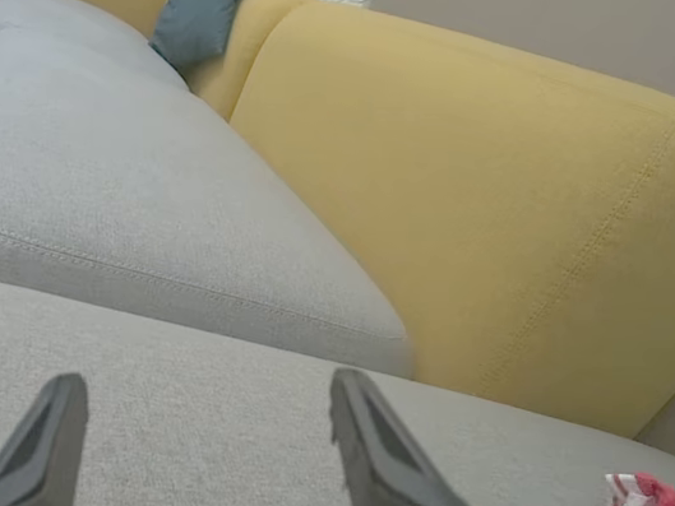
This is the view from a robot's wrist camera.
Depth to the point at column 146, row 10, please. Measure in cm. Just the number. 255.3
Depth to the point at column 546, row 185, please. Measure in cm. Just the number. 74.0
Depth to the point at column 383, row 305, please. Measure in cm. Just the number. 77.4
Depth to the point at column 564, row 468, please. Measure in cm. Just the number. 48.0
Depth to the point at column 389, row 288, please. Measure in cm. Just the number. 88.5
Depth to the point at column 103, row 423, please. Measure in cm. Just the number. 26.5
